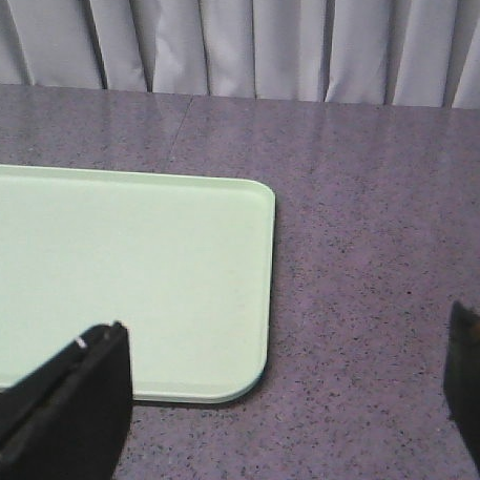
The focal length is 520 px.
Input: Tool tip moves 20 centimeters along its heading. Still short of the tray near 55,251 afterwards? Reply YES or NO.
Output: YES
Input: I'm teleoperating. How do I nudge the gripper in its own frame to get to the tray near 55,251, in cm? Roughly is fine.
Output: Left: 19 centimeters, down: 11 centimeters and forward: 30 centimeters
